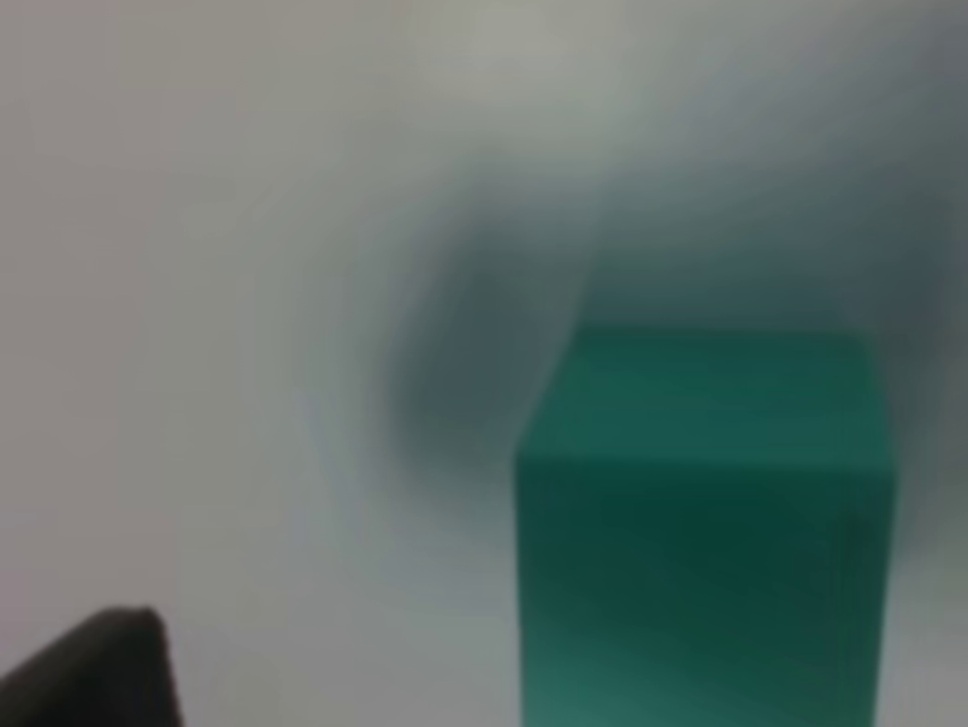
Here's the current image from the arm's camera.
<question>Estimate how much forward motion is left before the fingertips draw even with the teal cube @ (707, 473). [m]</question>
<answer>0.006m</answer>
